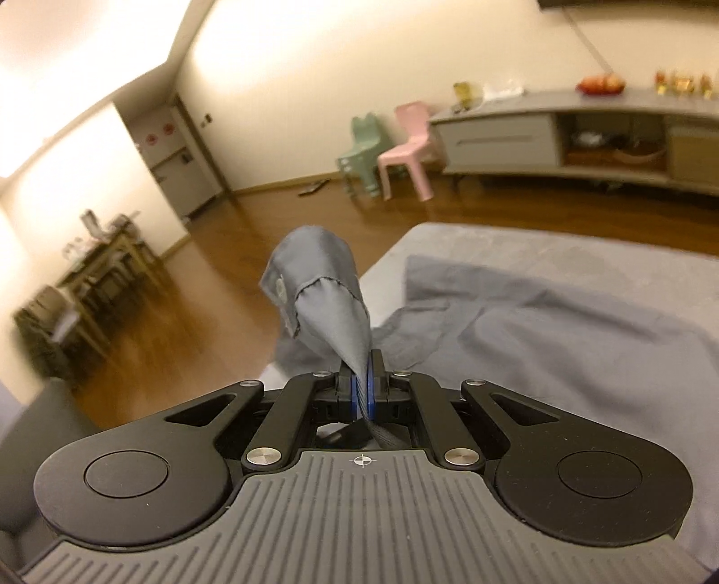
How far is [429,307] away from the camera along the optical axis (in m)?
0.424

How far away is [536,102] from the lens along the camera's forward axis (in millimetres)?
1160

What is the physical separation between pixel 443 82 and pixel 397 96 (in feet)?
1.173

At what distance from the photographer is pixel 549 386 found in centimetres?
28.4

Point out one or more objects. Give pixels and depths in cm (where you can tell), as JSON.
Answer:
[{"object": "table", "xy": [517, 243], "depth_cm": 46.0}, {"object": "green chair", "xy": [360, 153]}, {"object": "pink chair", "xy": [409, 144]}, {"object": "trousers", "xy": [562, 324]}, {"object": "grey TV cabinet", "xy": [562, 135], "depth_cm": 112.1}]

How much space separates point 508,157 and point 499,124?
16.6cm

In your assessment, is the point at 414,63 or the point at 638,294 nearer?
the point at 638,294

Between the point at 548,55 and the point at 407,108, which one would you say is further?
the point at 407,108

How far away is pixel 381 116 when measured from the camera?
2.035 m

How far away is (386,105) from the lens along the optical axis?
1933mm

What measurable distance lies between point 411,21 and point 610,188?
1.377m

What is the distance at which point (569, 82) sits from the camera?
1104mm

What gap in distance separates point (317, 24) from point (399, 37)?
69.1 centimetres

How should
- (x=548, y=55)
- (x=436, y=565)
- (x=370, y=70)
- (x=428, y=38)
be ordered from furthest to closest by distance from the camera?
(x=370, y=70) > (x=428, y=38) > (x=548, y=55) > (x=436, y=565)

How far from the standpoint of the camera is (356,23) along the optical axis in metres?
1.547

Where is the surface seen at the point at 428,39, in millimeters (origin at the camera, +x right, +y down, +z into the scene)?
(324, -1427, 1395)

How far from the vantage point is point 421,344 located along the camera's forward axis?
38.6cm

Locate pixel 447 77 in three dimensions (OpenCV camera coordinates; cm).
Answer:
(43.5, -123.8, 152.4)
